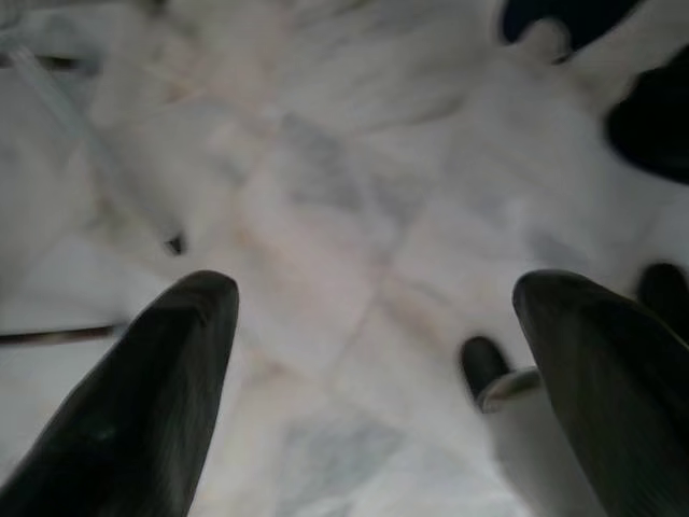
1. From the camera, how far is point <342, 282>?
64.6 cm from the camera.
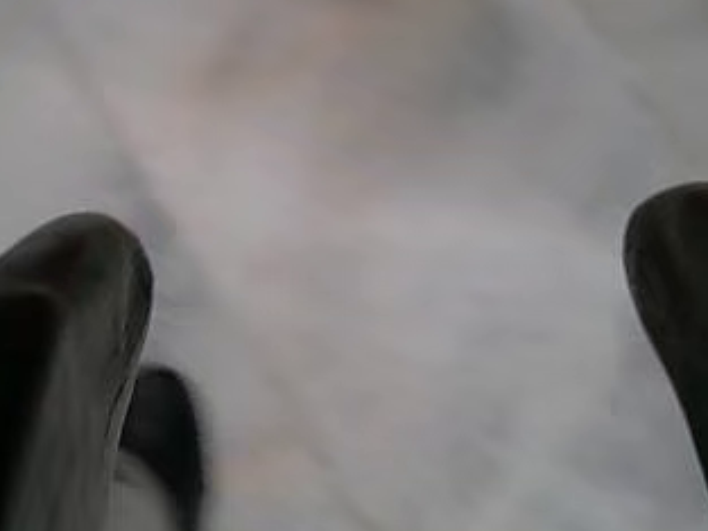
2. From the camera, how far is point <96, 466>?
7.6 cm from the camera.
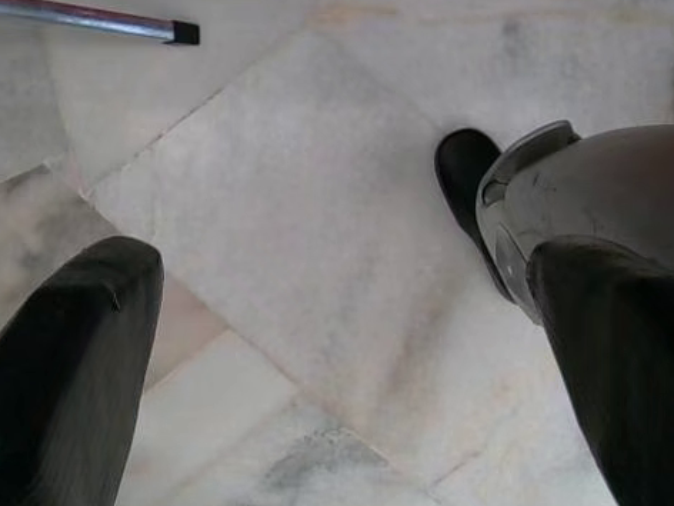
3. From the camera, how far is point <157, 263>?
9.6 cm from the camera.
